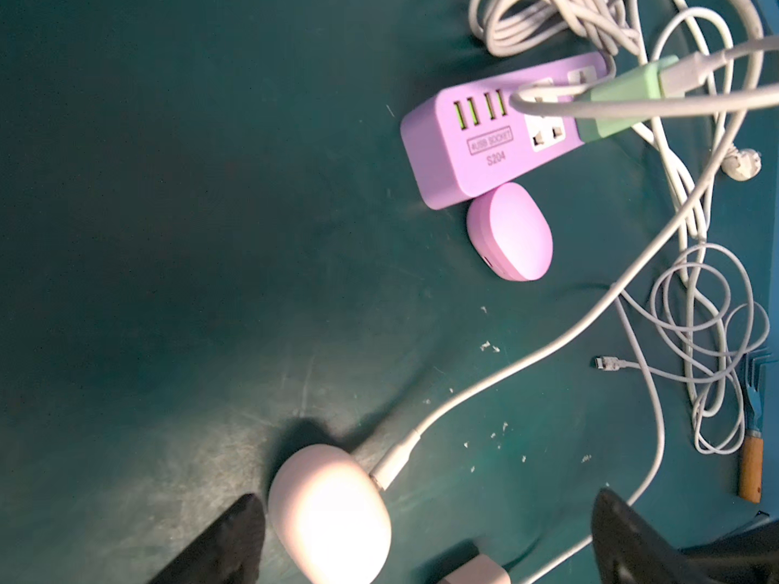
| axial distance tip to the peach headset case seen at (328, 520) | 1 inch |
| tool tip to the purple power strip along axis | 5 inches |
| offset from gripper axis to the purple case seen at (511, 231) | right 2 inches, up 1 inch |
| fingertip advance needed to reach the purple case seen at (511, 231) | 5 inches |
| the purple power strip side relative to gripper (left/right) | right |
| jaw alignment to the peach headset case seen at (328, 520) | left 2 inches, down 2 inches |
